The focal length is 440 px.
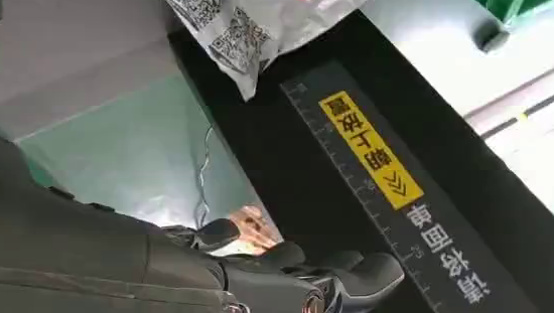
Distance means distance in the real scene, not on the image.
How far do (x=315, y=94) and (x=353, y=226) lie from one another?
0.087m

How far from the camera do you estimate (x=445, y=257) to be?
212 millimetres

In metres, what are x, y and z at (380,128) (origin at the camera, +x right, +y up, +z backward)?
(0.060, 0.016, -0.250)

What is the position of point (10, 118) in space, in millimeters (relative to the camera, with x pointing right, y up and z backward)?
(-190, 27, -312)

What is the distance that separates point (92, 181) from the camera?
1.509 feet

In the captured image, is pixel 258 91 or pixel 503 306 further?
pixel 258 91

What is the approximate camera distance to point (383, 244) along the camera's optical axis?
0.220m

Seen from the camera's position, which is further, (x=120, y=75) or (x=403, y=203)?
(x=120, y=75)

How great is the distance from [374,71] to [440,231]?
10.6 cm

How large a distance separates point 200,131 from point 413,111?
284mm

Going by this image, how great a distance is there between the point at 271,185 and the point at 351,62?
0.312ft

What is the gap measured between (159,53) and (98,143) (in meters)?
0.130

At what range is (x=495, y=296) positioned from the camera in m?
0.201

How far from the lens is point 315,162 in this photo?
247 mm

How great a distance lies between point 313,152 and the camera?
0.821ft

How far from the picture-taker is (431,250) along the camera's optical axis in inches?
8.46

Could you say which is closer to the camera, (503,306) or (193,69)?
(503,306)

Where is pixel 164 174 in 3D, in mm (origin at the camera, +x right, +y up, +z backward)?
(-134, -21, -524)

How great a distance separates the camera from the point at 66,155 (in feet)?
1.320

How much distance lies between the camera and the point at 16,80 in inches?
11.20

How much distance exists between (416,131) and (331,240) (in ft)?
0.260
